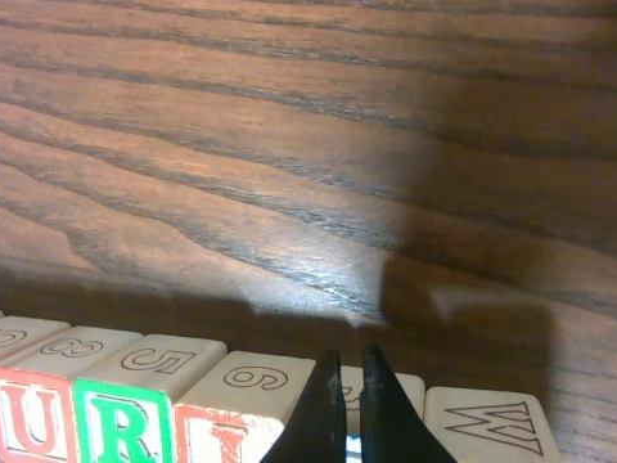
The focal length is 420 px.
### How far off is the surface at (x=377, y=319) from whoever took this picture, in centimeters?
About 11.7 centimeters.

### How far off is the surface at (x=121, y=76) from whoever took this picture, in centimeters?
About 13.0 centimeters.

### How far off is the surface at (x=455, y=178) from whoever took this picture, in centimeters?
About 10.4 centimeters.

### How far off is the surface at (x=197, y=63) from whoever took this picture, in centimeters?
About 12.2 centimeters.

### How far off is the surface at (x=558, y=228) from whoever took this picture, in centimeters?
About 9.9 centimeters.

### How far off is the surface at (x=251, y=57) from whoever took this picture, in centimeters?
About 11.6 centimeters.

